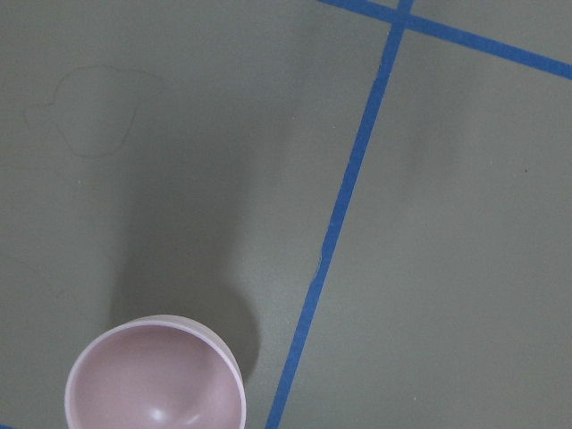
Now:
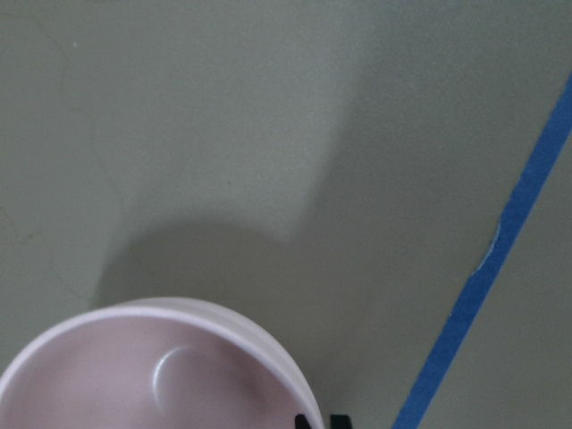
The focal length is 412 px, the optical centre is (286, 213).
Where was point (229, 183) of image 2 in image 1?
[176, 248]
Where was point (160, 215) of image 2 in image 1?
[139, 271]
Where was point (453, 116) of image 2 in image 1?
[289, 201]
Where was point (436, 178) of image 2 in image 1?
[286, 233]
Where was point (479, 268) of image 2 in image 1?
[315, 277]
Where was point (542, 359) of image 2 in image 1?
[355, 321]
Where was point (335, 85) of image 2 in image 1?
[227, 191]
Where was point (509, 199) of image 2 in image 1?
[324, 240]
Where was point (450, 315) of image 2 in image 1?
[304, 304]
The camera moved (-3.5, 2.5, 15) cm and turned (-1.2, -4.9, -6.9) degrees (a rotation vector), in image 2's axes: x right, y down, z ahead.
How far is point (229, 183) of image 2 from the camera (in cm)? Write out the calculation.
Match in image 1: (176, 248)
Lens distortion: small
Without the rotation = (176, 248) rotated by (1.2, 4.9, 6.9) degrees = (210, 228)
Shift in y = 228 − 183 = 45 px
Pixels from centre = 228 − 213 = 15 px
Depth = (focal length × move down − pixels from centre × move ahead) ÷ shift = (412 × 2.5 − 15 × 15) ÷ 45 = (1030 − 225) ÷ 45 = 805 ÷ 45 = 17.9 cm
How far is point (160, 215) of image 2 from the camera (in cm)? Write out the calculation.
Match in image 1: (139, 271)
Lens distortion: small
Without the rotation = (139, 271) rotated by (1.2, 4.9, 6.9) degrees = (173, 245)
Shift in y = 245 − 215 = 30 px
Pixels from centre = 245 − 213 = 32 px
Depth = (focal length × move down − pixels from centre × move ahead) ÷ shift = (412 × 2.5 − 32 × 15) ÷ 30 = (1030 − 480) ÷ 30 = 550 ÷ 30 = 18.3 cm
